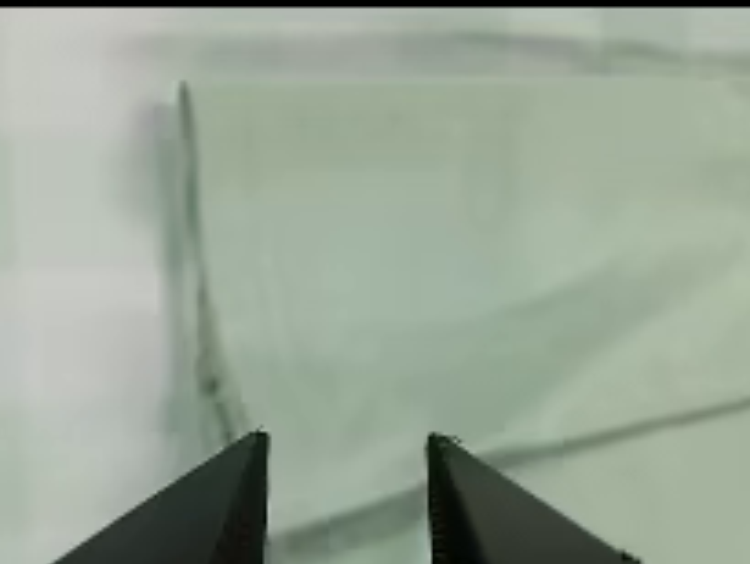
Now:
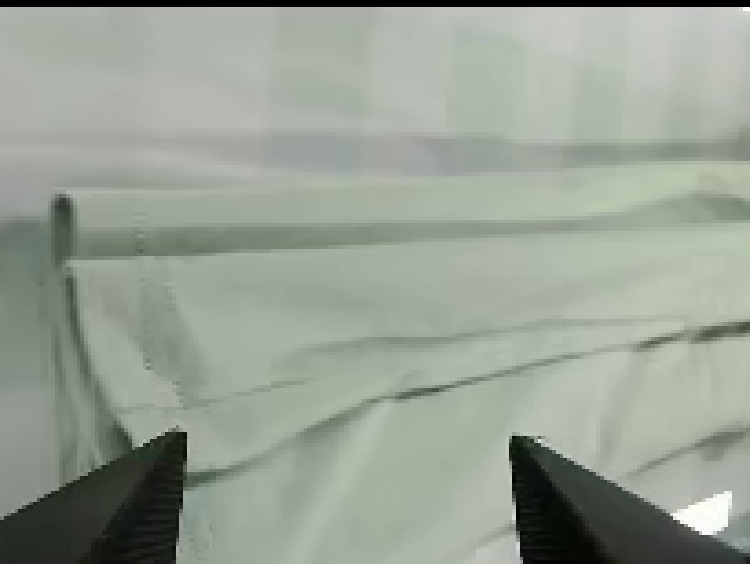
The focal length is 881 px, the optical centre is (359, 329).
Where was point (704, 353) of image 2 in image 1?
out of view
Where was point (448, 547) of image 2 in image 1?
[621, 471]
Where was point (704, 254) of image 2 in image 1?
out of view
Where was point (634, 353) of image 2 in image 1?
out of view
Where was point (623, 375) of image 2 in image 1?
out of view
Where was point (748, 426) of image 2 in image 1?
out of view
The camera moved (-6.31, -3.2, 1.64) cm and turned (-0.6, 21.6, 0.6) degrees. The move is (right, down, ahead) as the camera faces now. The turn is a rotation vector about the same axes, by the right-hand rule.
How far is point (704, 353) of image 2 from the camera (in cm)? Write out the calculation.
In image 1: out of view, so can't triangulate
Depth ≈ 46.2 cm
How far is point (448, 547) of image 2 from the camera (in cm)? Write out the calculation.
In image 1: (621, 471)
Lens distortion: small
Corrected for the turn = (621, 471) rotated by (0.6, -21.6, -0.6) degrees = (283, 455)
Shift in x = 283 - 448 = -165 px
Pixels from centre = 283 - 359 = -76 px
Depth = (focal length × move right - pixels from centre × move ahead) / shift = (881 × (-6.31) - (-76) × 1.64) / (-165) = (-5559.11 - (-124.64)) / (-165) = -5434.47 / (-165) = 32.9 cm
